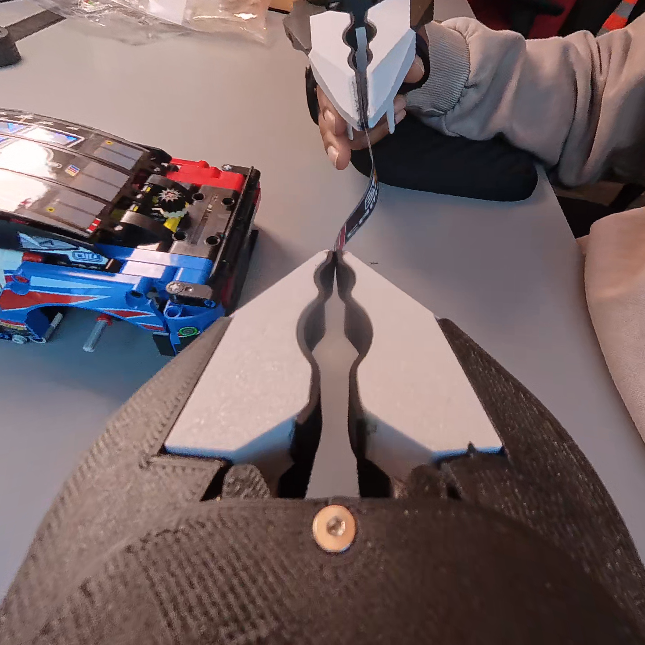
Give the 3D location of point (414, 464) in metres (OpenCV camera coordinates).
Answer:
(0.018, 0.026, 0.068)

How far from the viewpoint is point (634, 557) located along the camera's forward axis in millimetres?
53

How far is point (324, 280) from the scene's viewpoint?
0.395ft

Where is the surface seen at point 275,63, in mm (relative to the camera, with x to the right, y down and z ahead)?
(-57, -328, 416)

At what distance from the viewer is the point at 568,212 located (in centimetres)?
33.3

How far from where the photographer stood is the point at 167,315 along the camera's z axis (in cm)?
16.2

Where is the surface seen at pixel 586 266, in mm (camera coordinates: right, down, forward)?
(205, -45, 260)

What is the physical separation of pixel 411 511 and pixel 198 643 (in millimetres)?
30

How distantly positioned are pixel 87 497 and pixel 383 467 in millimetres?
53

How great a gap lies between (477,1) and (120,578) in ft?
3.763

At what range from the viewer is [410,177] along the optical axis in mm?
295

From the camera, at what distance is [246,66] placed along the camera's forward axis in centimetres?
40.0

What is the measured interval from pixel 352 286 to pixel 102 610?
83 mm

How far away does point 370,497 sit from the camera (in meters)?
0.170

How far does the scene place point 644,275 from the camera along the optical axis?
0.716 feet

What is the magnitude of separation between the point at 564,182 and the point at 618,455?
0.891 ft

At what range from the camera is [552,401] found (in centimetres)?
20.5

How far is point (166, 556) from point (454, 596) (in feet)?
0.123
